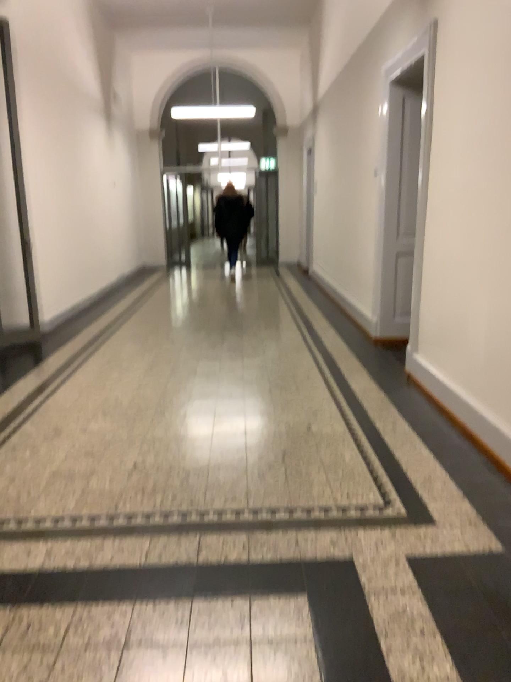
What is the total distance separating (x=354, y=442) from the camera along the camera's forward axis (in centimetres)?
322

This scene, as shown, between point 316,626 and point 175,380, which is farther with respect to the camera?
point 175,380

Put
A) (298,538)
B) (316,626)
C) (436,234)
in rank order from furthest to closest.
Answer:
(436,234) > (298,538) > (316,626)

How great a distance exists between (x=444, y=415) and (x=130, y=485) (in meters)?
1.98

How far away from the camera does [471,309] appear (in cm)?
324

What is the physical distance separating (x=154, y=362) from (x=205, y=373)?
603mm

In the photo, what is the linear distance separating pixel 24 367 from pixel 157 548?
3.23 m

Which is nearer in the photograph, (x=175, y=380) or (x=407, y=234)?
(x=175, y=380)

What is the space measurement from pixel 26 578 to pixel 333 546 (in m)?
1.17

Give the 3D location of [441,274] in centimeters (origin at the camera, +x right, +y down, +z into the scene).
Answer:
(120, -38, 362)

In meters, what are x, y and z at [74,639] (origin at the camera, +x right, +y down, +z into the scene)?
(-0.56, 0.96, 1.78)

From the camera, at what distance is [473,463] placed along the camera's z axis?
2895 mm

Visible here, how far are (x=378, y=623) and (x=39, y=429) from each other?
2.44 meters

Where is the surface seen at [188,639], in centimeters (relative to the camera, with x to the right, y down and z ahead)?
(-20, 96, 177)

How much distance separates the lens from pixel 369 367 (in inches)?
181

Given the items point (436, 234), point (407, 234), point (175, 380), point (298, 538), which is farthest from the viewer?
point (407, 234)

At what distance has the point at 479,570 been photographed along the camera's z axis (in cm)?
208

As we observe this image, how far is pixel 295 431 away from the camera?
11.1 ft

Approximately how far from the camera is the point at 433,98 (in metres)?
3.75

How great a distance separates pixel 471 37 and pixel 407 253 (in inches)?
75.9

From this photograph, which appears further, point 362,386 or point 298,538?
point 362,386

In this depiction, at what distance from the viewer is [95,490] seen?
273 centimetres

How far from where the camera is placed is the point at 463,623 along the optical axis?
1.82 meters
